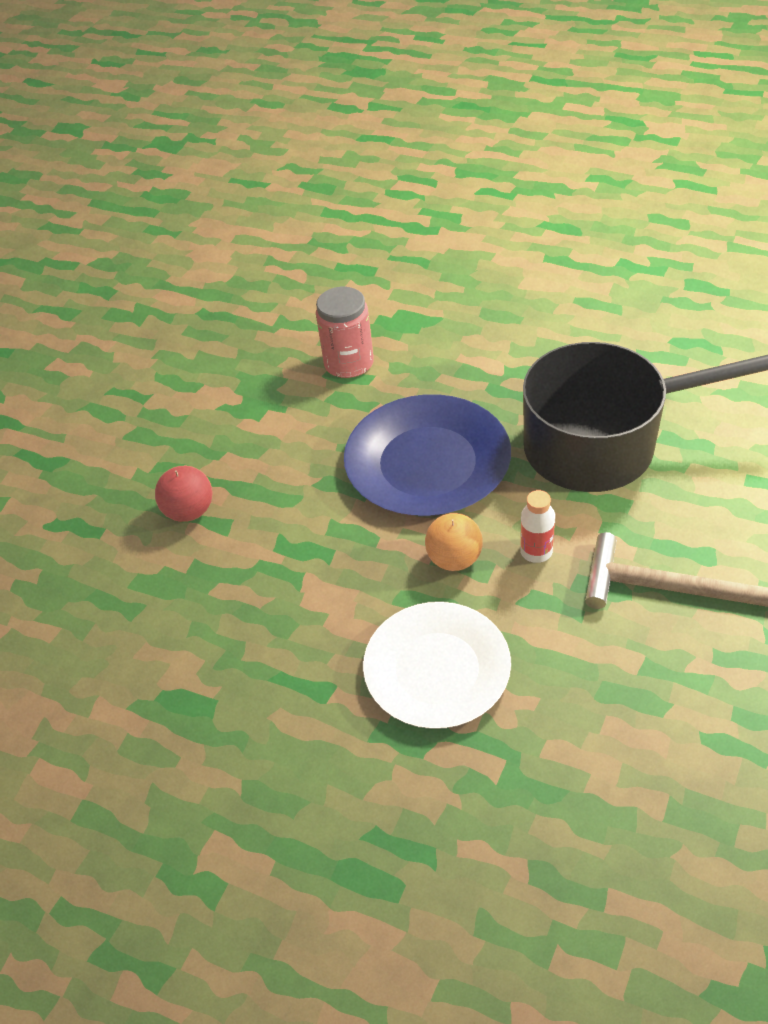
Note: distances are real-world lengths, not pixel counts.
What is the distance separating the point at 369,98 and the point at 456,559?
53.23 inches

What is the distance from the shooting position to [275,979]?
42.98 inches

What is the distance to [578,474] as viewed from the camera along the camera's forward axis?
147.1 cm

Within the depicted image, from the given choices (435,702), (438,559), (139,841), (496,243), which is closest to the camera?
(139,841)

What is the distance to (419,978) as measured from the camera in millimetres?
1081

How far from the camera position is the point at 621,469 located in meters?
1.47

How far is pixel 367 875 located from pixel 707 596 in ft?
1.86

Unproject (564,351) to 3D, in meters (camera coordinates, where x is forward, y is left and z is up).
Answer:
(1.540, -0.269, 0.239)

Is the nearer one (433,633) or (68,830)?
(68,830)

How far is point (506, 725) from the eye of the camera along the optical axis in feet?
4.14

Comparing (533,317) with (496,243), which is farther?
(496,243)

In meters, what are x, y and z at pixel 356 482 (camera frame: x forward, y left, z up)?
(1.517, 0.040, 0.043)

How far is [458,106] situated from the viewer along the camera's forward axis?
7.361 feet

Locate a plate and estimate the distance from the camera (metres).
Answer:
(427, 454), 1.567 metres

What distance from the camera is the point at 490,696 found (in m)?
1.27

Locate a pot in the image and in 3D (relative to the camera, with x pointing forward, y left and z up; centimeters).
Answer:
[602,407], at (160.1, -33.8, 16.2)

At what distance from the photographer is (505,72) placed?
232.5 cm

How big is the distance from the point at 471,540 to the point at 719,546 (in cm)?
34.4

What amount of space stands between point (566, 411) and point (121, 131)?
4.278ft
